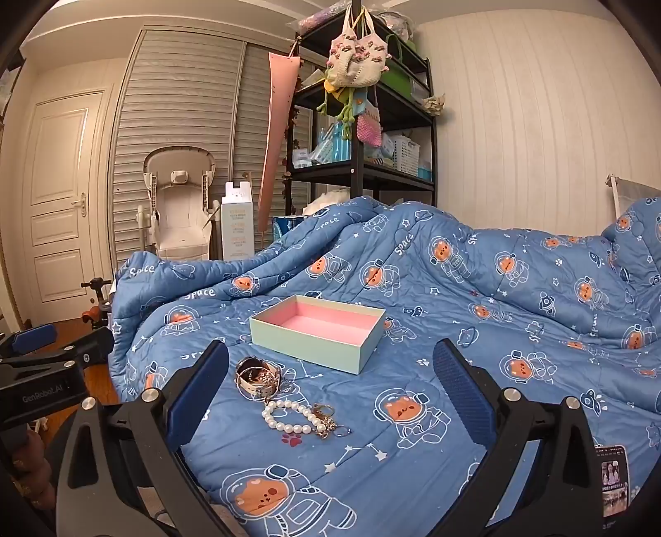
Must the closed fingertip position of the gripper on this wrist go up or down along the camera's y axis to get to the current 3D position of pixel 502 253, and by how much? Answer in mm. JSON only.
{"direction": "up", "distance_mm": 70}

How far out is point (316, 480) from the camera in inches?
6.62

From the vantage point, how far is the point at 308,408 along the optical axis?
0.266m

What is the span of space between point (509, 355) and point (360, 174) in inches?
32.37

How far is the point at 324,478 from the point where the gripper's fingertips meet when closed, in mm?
161

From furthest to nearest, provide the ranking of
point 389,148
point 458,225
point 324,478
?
point 389,148 → point 458,225 → point 324,478

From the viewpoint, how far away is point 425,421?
0.246 meters

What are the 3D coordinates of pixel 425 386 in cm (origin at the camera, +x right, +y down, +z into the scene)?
(13.6, 17.0, 31.5)

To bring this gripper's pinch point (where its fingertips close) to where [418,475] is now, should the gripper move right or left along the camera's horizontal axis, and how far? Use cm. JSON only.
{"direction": "right", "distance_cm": 8.2}

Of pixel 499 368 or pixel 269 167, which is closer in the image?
pixel 499 368

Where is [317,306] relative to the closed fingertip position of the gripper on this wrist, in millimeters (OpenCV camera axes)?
(-26, 46, 391)

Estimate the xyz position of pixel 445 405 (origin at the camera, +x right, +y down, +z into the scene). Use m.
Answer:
(0.150, 0.180, 0.269)

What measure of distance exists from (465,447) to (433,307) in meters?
0.402

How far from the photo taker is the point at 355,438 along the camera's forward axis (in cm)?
22.4

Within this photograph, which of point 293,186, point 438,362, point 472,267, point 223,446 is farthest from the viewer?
point 293,186

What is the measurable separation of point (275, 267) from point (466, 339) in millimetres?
476

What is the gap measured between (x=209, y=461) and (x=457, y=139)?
1.741 metres

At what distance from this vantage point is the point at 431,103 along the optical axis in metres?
1.215

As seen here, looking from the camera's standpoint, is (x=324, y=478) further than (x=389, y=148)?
No

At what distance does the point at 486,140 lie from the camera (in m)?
1.153

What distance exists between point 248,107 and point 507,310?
200.3 centimetres

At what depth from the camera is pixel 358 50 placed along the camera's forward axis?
756mm

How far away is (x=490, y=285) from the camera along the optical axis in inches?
21.76

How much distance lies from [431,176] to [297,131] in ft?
4.040

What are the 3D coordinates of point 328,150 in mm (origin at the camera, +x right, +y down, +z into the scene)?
(-7, -567, 1148)

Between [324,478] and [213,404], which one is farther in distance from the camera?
[213,404]

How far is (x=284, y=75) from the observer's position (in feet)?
3.328
